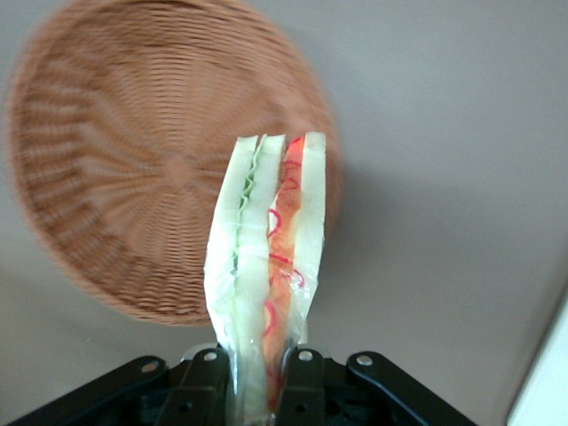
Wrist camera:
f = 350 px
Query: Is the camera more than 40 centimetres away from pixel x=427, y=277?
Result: no
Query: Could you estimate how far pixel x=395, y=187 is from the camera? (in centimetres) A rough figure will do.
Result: roughly 32 centimetres
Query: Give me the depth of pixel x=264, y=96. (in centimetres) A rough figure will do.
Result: roughly 30 centimetres
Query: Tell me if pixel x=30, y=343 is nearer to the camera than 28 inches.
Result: yes
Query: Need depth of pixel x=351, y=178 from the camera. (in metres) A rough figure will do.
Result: roughly 0.33 metres
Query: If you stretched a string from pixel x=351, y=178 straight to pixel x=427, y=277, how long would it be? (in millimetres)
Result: roughly 126 millimetres
